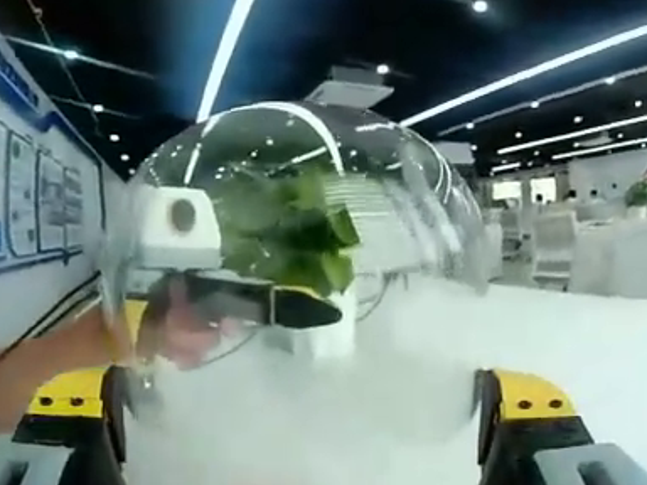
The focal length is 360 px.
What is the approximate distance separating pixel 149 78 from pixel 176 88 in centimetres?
37.8

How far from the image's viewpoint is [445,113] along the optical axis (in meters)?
4.409

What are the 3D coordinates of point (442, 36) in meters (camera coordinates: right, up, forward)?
(1.183, 1.938, 2.875)

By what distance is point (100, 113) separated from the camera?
3.900 metres

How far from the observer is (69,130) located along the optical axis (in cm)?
366.4

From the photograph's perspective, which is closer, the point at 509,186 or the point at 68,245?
the point at 68,245

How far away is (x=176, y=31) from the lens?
257.0cm

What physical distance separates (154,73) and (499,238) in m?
4.519

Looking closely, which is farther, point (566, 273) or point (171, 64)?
point (171, 64)

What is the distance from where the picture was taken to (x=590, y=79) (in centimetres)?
315.9

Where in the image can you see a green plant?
(288, 231)

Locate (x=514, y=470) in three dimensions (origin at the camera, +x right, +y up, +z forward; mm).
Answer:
(42, -50, 57)

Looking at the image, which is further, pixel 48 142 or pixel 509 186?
pixel 509 186

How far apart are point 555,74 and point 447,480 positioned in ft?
14.895

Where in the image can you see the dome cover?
(294, 277)

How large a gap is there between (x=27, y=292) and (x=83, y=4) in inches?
99.38

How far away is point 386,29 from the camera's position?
2846mm

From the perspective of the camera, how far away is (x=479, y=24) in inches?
103.20

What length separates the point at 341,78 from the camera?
11.698ft
